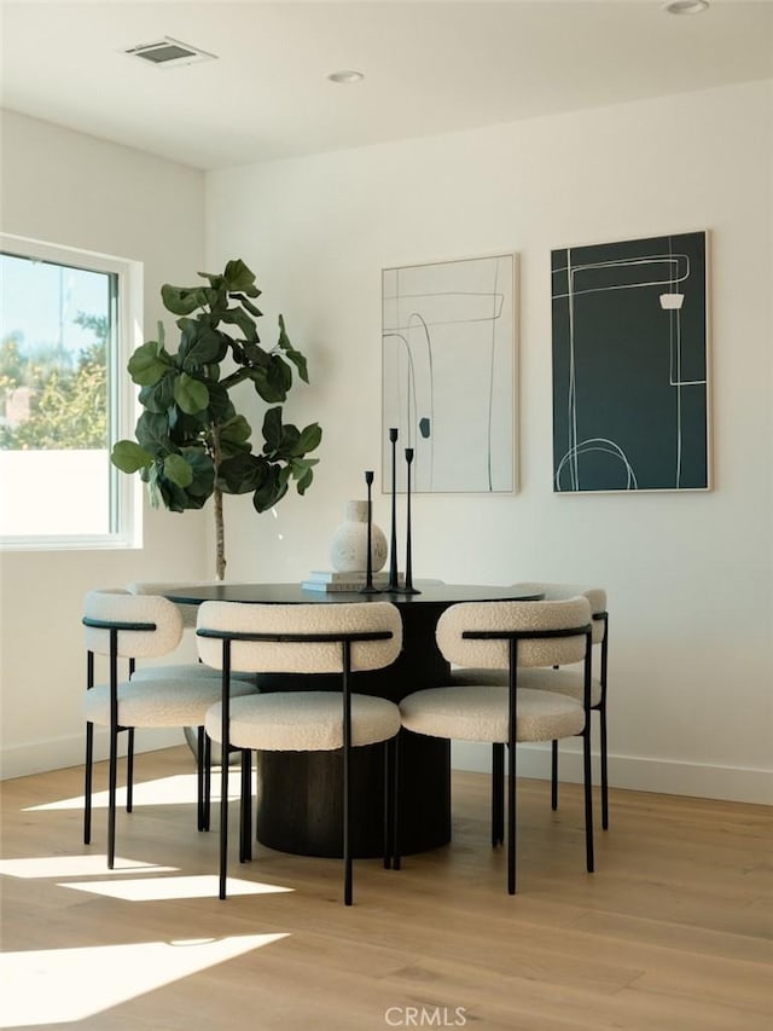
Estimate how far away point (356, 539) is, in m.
4.438
